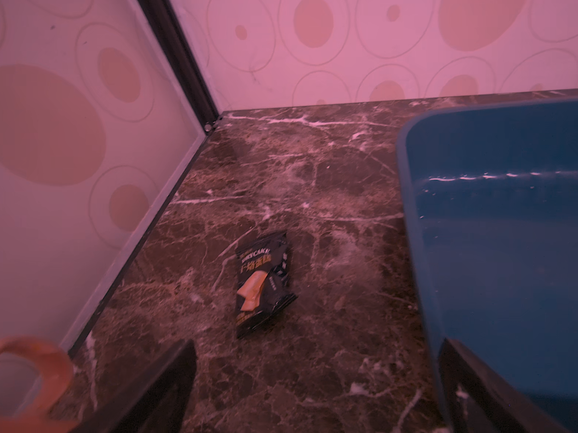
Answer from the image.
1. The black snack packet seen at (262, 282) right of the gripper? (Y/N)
N
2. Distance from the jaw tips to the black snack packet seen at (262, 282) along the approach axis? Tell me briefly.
Roughly 8.8 centimeters ahead of the tips.
